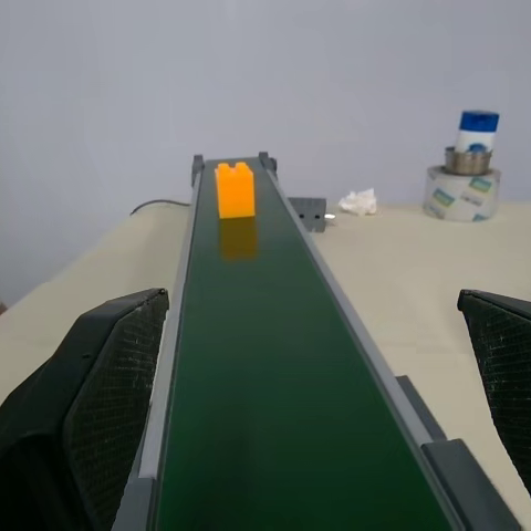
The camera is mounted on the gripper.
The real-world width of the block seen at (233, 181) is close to 0.028 metres.
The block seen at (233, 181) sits 0.333 metres from the camera.
